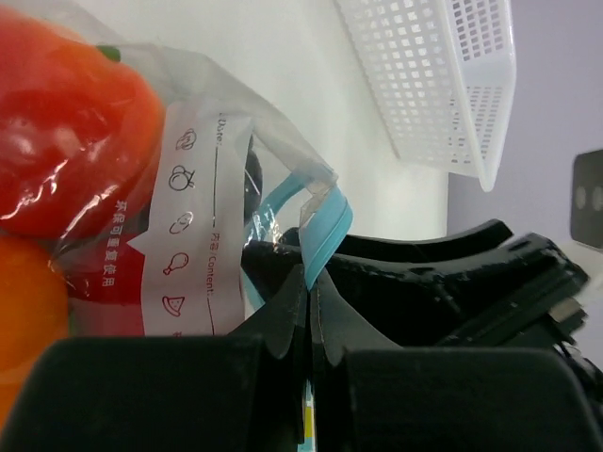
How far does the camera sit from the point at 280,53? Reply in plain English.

The point at 280,53 appears at a camera distance of 28.3 cm.

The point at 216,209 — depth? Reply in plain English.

From the lens, the point at 216,209 is about 13.8 cm away.

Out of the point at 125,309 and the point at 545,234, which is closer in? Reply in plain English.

Looking at the point at 125,309 and the point at 545,234, what sits nearer the lens is the point at 125,309.

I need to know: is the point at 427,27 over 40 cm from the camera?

Nope

